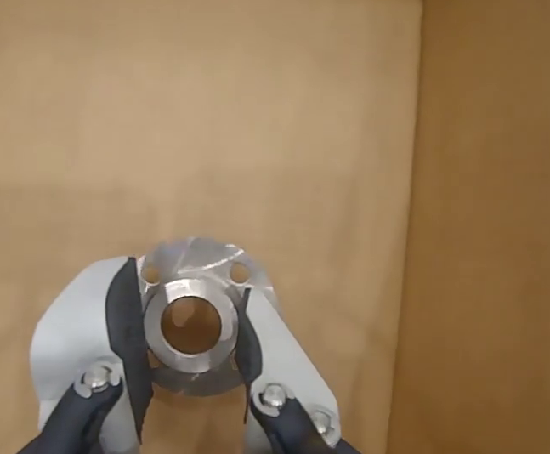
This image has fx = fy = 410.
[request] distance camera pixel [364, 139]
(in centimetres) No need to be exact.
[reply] 19cm
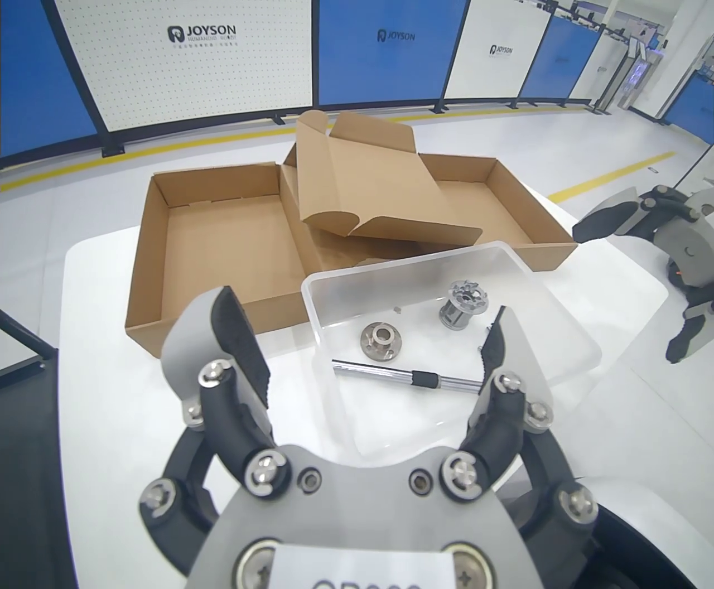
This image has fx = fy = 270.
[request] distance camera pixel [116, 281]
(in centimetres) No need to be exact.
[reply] 39cm
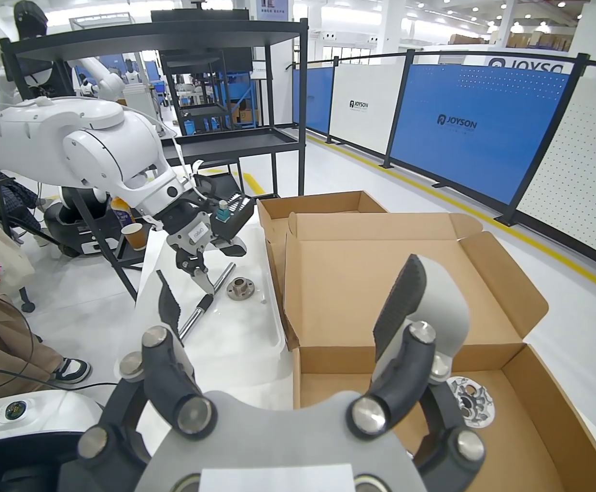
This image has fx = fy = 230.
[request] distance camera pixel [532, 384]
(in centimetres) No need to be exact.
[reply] 28cm
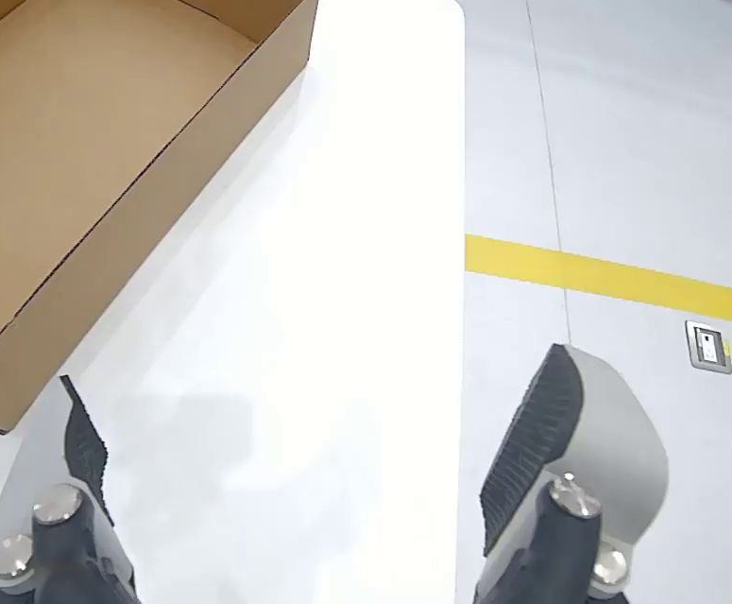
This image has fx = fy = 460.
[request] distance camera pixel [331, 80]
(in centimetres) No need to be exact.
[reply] 33cm
